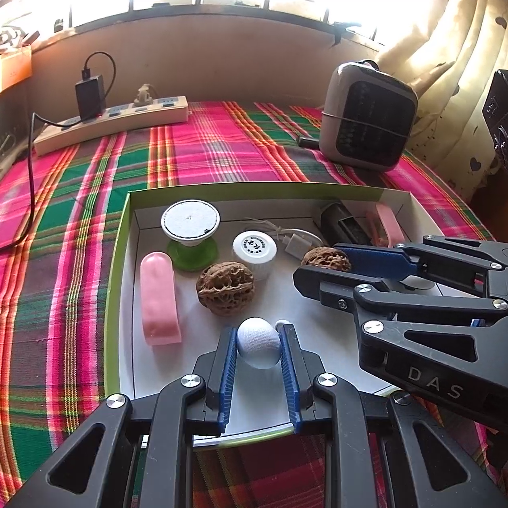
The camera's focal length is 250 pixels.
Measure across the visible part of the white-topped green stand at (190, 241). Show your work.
Actual size ≈ 4.4 cm
Endpoints: (190, 199), (190, 271)
Size in pixels = 271 - 199 = 72 px
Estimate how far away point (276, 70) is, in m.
0.410
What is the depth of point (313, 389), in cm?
7.6
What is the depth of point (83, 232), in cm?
16.3
